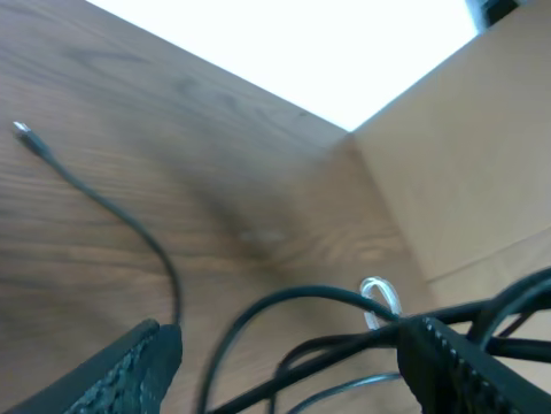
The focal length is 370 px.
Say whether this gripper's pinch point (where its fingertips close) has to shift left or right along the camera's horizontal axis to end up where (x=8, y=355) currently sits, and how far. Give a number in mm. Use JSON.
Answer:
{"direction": "left", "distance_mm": 156}

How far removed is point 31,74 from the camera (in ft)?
1.088

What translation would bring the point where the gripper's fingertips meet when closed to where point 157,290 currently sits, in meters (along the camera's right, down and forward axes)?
(-0.100, 0.035, 0.216)

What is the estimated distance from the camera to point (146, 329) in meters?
0.087

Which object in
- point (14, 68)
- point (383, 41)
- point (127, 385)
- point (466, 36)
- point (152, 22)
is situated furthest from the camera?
point (466, 36)

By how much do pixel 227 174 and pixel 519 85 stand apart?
0.636 metres

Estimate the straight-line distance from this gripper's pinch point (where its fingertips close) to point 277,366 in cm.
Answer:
29.3

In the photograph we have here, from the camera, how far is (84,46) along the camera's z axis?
0.399 metres

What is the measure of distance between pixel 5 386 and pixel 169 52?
43.6 centimetres

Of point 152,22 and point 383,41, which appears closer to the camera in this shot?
point 152,22

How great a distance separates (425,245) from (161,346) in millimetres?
803

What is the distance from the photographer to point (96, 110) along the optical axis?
0.365 metres

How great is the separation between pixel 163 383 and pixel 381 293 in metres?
0.558

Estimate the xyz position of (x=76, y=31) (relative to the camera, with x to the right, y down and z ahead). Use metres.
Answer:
(-0.211, -0.186, 0.402)

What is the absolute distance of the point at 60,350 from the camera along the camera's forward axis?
238 millimetres

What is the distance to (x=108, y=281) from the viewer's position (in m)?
0.285

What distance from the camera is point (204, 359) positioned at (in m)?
0.309

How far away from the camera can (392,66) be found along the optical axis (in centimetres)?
78.0

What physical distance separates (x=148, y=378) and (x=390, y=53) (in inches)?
31.28

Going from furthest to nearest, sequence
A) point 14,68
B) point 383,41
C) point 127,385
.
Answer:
point 383,41, point 14,68, point 127,385

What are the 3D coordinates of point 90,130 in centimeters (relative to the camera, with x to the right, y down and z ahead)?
(-16.9, -7.0, 34.6)

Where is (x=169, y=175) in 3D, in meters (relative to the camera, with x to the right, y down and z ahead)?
(-0.110, -0.033, 0.392)

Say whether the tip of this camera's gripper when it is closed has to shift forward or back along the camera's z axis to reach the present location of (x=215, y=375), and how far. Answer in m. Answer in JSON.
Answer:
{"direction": "forward", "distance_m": 0.206}

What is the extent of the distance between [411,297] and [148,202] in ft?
1.757

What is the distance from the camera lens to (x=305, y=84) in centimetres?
73.3

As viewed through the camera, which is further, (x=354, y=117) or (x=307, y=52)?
(x=354, y=117)

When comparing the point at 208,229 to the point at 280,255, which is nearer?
the point at 208,229
